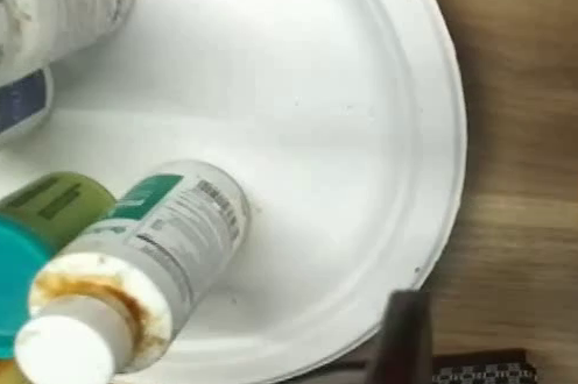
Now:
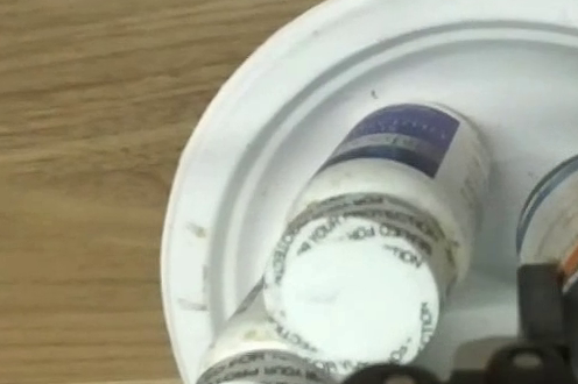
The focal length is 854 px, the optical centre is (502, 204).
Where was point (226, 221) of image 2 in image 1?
out of view
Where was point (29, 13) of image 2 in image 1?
out of view
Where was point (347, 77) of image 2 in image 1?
out of view
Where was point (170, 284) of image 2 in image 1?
out of view
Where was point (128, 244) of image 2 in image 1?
out of view
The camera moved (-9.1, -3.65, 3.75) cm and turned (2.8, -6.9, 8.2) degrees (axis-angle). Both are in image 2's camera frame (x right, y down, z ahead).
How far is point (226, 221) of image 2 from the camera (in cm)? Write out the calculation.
Same point in image 1: out of view, so can't triangulate
Depth ≈ 25.7 cm
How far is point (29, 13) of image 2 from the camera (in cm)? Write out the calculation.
Same point in image 1: out of view, so can't triangulate
Depth ≈ 25.6 cm
